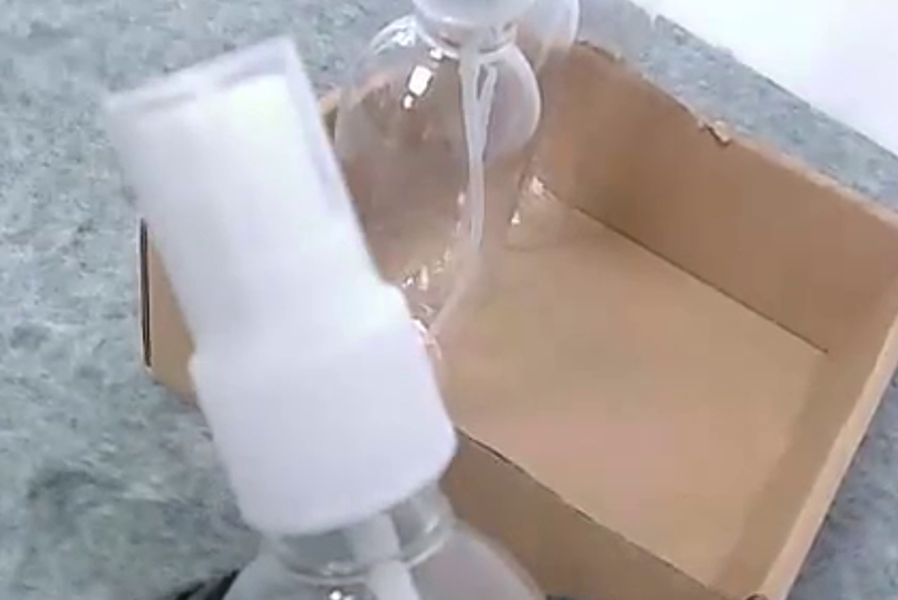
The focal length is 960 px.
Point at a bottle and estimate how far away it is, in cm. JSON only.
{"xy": [436, 122], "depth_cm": 20.8}
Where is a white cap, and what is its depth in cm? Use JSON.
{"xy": [312, 374], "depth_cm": 9.1}
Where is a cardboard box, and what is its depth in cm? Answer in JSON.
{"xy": [672, 357], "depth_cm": 29.3}
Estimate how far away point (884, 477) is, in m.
0.28
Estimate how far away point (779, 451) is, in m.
0.28
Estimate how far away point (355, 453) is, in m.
0.10
